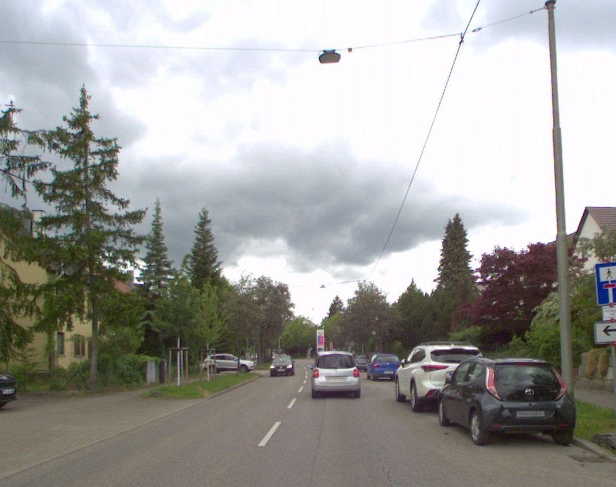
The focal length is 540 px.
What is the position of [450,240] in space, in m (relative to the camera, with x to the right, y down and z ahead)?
(16.84, -0.26, 63.34)

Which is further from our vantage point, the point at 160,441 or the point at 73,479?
the point at 160,441

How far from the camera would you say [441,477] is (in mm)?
6098

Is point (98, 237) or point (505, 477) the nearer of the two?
point (505, 477)

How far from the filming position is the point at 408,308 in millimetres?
49103

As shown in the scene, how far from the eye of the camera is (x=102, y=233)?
69.3ft

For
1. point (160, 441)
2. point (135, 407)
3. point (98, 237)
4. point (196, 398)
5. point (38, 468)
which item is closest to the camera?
point (38, 468)

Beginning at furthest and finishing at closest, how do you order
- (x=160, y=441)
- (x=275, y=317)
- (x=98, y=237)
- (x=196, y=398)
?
1. (x=275, y=317)
2. (x=98, y=237)
3. (x=196, y=398)
4. (x=160, y=441)

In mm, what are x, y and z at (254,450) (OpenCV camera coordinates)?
(-859, 3280, 8320)

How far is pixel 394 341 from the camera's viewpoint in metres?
56.1

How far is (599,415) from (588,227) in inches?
1582

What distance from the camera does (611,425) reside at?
9.06 m

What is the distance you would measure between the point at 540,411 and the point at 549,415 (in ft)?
0.56

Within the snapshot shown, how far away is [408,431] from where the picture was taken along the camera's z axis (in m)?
9.89

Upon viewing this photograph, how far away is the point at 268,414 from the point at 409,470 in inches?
295

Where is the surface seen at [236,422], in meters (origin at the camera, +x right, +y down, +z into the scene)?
(-1.68, 4.14, 12.24)

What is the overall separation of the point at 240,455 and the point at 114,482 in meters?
2.03

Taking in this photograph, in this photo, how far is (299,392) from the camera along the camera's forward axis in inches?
816

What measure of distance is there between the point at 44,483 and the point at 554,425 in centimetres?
754

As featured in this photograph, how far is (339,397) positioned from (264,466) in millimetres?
10720

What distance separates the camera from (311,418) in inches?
480

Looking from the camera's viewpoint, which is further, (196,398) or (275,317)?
(275,317)

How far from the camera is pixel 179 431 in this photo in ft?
36.4
